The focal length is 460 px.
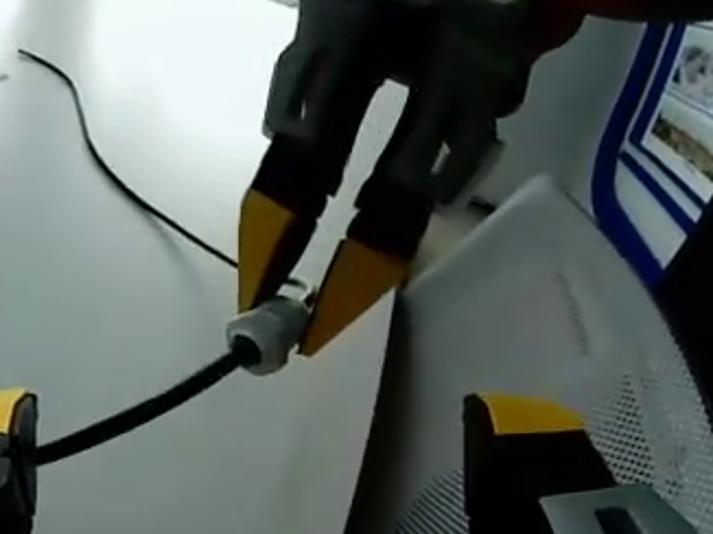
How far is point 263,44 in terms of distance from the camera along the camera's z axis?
1021mm

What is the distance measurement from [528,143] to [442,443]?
2335 millimetres

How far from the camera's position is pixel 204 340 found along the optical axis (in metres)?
0.297

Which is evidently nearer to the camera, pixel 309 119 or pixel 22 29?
pixel 309 119

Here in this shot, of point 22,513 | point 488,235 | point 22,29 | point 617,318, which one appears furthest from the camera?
point 22,29

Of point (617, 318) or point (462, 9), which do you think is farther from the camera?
point (617, 318)

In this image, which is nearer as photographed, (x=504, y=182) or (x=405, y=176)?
(x=405, y=176)

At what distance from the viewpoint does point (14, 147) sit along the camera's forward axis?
1.178 ft

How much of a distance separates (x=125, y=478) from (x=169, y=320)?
0.401ft

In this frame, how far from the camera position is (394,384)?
354 millimetres

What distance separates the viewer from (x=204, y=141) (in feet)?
1.690

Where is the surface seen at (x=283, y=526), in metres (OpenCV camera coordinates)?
(-0.031, 0.142, 0.222)

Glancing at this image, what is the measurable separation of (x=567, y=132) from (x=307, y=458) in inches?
95.45

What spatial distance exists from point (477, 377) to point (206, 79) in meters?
0.632

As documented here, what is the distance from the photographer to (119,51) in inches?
26.51

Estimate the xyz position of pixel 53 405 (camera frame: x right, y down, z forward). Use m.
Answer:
(-0.161, 0.085, 0.211)

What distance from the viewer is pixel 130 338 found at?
271 mm

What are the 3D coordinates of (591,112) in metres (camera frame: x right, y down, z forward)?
(1.286, -0.733, 2.140)

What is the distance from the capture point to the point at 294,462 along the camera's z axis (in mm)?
256

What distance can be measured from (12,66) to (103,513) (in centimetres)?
63.6

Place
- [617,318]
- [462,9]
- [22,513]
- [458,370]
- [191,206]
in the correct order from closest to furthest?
1. [22,513]
2. [462,9]
3. [617,318]
4. [458,370]
5. [191,206]

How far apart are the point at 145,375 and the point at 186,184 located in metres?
0.233

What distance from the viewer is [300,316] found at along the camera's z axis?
0.532ft
